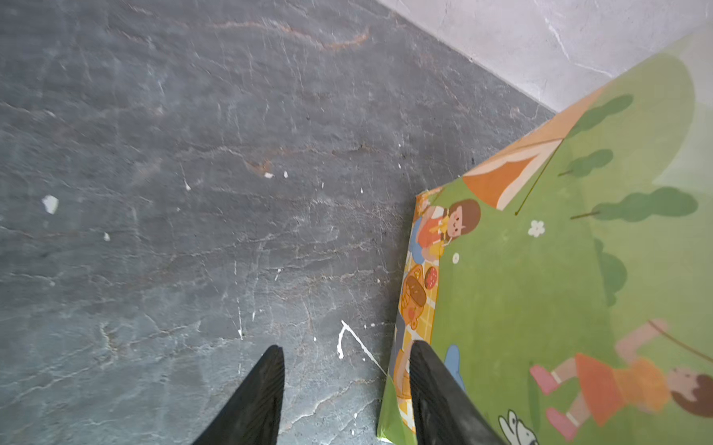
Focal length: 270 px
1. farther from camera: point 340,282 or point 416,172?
point 416,172
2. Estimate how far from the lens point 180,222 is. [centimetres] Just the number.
18.3
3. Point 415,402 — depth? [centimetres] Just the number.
8.5
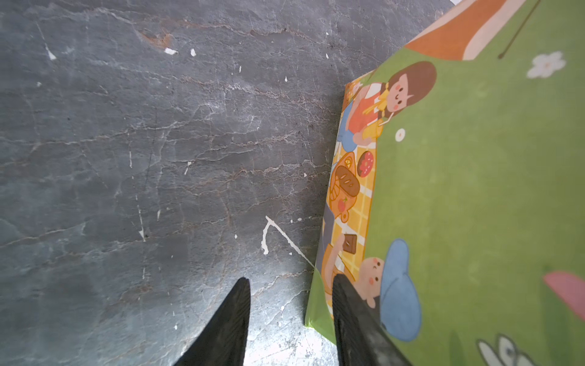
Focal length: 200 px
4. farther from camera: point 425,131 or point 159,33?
point 159,33
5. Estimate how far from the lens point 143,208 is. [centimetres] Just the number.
12.1
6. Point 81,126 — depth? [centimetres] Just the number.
11.4
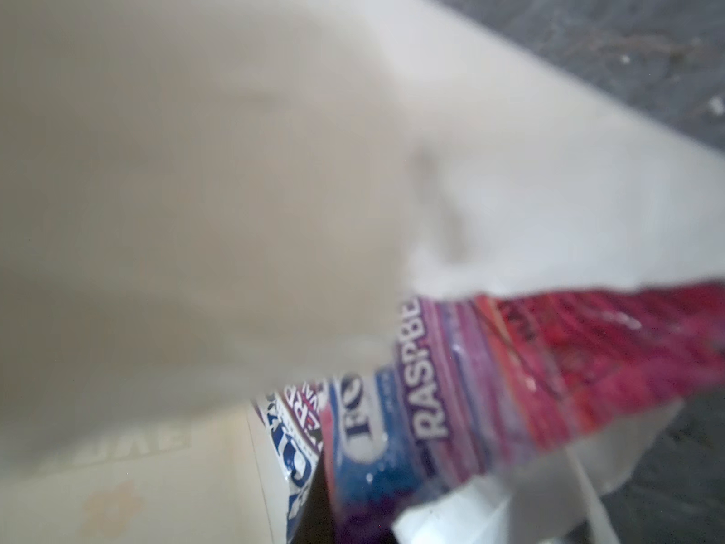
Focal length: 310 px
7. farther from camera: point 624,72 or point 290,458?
point 290,458
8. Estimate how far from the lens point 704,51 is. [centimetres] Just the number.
7.2
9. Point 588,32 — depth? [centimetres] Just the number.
8.7
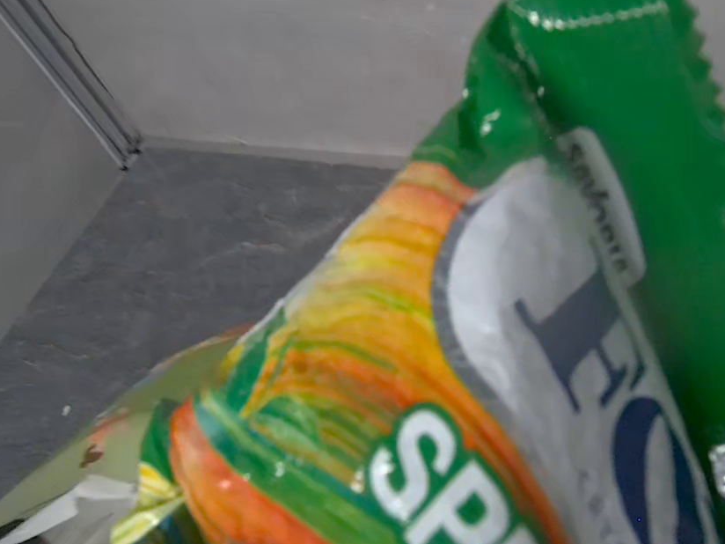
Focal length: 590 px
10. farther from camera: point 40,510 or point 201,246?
point 201,246
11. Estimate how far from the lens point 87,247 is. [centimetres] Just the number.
74.0
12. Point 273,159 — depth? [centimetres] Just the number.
72.1
